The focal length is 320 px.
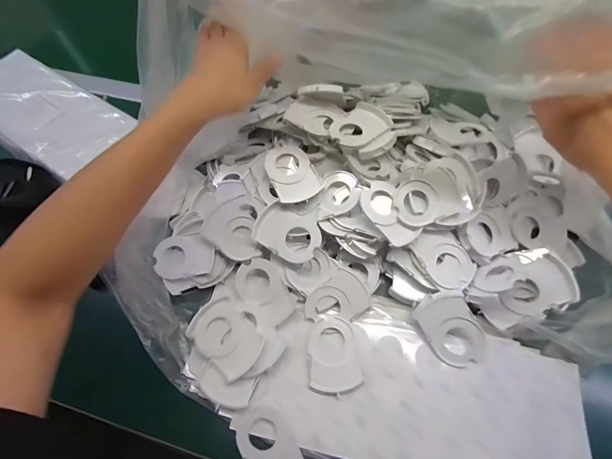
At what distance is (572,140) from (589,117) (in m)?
0.021

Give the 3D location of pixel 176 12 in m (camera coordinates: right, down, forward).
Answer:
(-0.148, -0.249, 0.372)

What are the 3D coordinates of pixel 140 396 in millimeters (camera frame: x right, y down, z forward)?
(-213, 214, 417)

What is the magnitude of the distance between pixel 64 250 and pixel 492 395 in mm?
428

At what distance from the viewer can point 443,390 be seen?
1.130ft

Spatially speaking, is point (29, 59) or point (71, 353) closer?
point (71, 353)

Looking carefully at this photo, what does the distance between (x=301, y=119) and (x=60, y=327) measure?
341 millimetres

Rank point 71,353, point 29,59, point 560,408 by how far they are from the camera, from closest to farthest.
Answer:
1. point 560,408
2. point 71,353
3. point 29,59

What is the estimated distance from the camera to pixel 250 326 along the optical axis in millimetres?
369

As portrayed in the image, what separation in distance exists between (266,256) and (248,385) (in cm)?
14.5

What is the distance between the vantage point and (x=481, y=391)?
0.340m

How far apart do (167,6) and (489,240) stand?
1.506ft

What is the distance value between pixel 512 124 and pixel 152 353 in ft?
1.871

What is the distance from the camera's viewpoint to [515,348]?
0.358 metres

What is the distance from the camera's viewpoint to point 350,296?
383 millimetres

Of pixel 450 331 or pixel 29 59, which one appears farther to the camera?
pixel 29 59

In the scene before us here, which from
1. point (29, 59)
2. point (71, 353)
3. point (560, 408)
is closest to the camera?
point (560, 408)

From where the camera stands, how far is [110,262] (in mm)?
372

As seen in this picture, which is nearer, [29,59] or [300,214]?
[300,214]

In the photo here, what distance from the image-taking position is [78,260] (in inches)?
10.97

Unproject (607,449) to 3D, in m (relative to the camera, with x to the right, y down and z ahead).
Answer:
(0.289, 0.211, 0.311)

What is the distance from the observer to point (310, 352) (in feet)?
1.185

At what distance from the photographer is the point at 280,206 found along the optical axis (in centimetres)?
39.0
